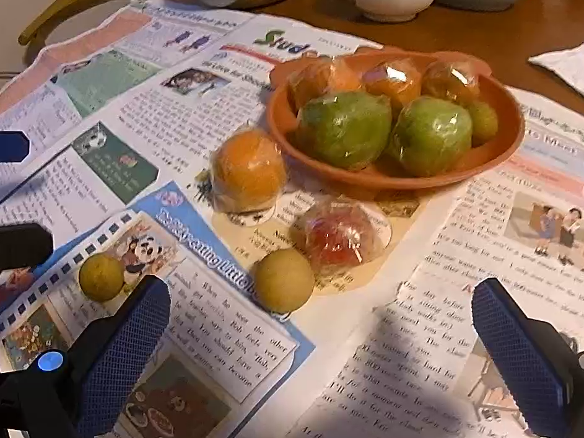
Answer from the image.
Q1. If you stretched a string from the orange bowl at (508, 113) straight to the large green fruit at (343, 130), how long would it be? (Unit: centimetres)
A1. 11.4

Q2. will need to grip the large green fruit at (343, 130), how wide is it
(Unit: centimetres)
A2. 4.8

